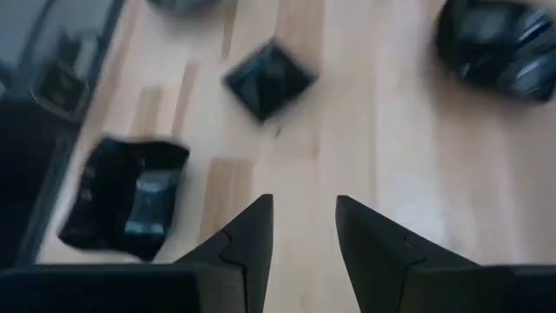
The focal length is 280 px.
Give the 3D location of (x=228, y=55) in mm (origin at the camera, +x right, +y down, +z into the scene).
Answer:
(-49, -103, 276)

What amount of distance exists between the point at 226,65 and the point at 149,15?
0.13m

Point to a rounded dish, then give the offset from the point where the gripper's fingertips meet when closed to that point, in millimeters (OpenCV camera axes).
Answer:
[504,48], offset (156, -101, 97)

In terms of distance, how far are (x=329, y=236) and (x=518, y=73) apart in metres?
0.17

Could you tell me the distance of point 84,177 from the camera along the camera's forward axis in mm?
213

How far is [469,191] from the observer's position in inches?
7.61

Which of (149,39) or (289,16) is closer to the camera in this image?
(289,16)

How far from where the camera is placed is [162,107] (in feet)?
0.88

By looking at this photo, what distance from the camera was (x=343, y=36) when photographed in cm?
25.8

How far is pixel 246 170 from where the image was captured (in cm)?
23.1

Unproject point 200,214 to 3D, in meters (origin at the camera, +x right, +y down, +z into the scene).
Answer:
(-0.063, 0.043, 0.225)

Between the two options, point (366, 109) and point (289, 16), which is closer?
point (366, 109)

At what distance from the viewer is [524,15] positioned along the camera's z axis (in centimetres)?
20.4

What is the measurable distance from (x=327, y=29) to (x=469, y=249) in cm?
21.4

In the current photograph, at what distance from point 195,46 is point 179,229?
18.4 centimetres

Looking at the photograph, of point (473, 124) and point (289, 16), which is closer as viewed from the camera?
point (473, 124)

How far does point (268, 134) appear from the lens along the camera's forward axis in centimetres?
23.8

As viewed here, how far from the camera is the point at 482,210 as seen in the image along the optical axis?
188mm
